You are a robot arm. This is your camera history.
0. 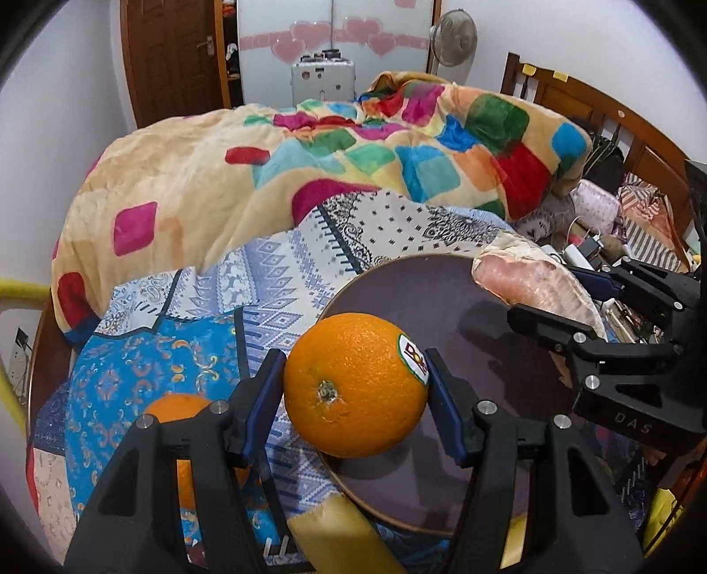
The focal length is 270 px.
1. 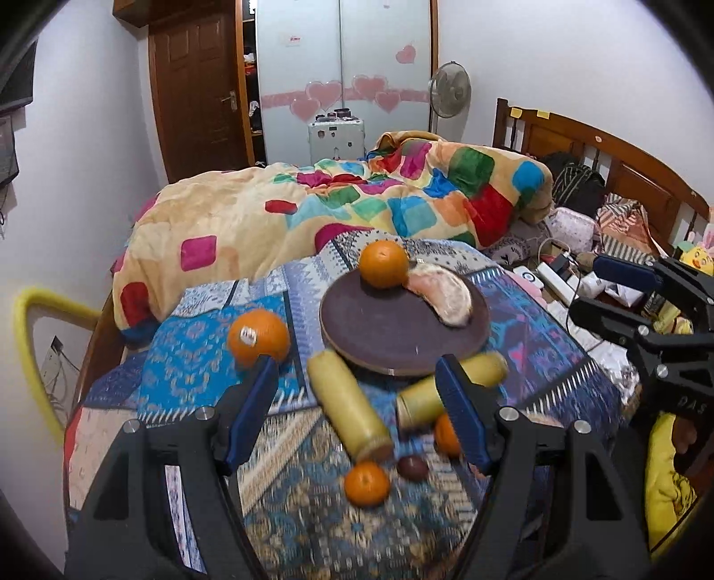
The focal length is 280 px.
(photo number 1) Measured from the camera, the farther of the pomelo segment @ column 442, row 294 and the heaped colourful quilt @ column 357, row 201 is the heaped colourful quilt.
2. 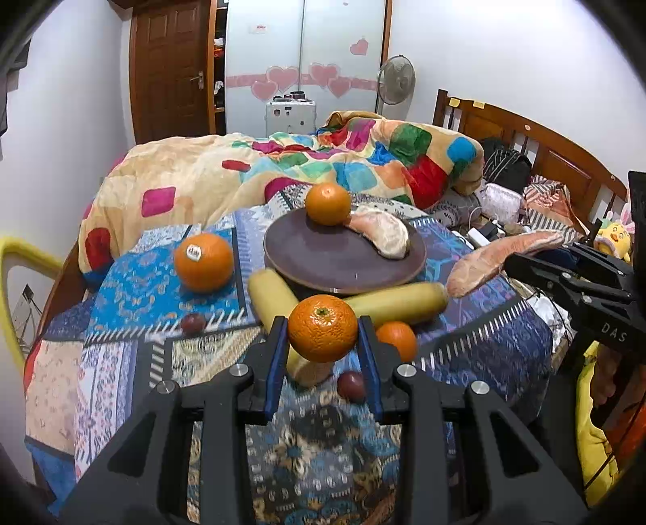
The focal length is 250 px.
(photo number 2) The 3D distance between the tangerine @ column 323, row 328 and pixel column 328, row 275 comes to 159 millimetres.
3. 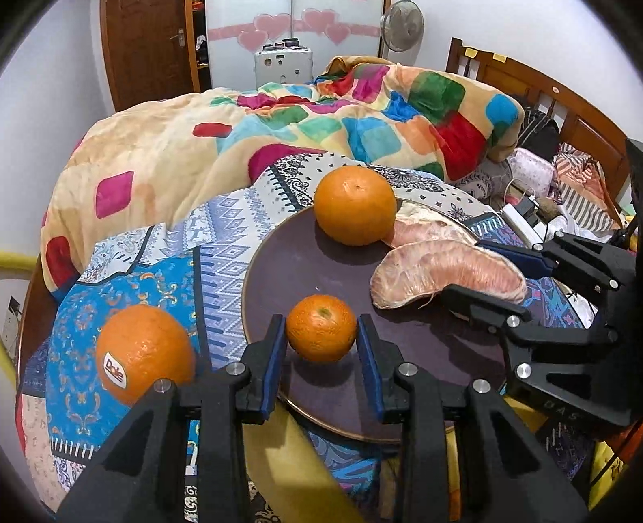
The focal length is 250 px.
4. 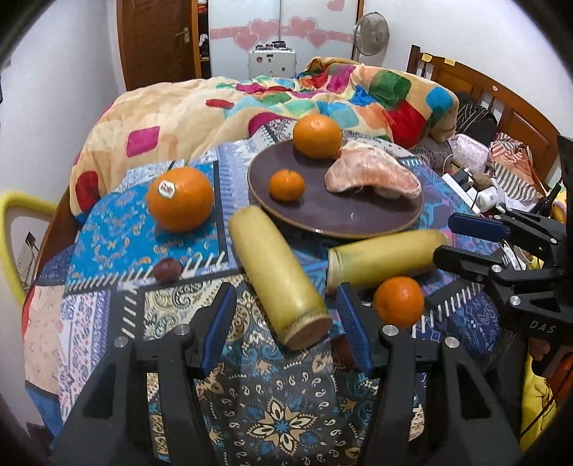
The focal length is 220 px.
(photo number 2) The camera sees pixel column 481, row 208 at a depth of 799 millimetres.
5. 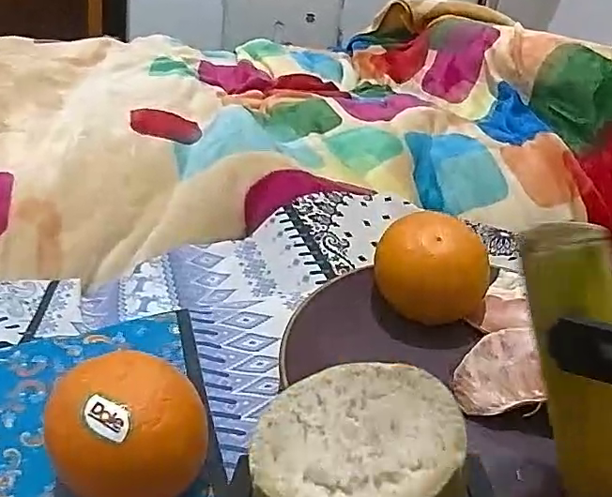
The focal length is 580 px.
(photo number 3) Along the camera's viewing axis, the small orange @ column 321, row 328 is 104 millimetres out.
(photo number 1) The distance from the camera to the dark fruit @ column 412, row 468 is 171 millimetres.
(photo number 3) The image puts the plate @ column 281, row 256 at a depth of 180 millimetres.
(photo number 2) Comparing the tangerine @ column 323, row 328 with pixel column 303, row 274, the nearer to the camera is the tangerine @ column 323, row 328.
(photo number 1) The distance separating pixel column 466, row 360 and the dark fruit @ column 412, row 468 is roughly 112 millimetres.
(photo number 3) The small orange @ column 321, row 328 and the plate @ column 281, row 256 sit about 87 millimetres from each other.
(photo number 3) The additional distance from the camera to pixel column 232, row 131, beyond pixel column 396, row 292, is 223 millimetres.
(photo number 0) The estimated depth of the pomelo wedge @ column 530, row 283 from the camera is 137 millimetres.
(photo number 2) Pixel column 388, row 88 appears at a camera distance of 1458 millimetres.
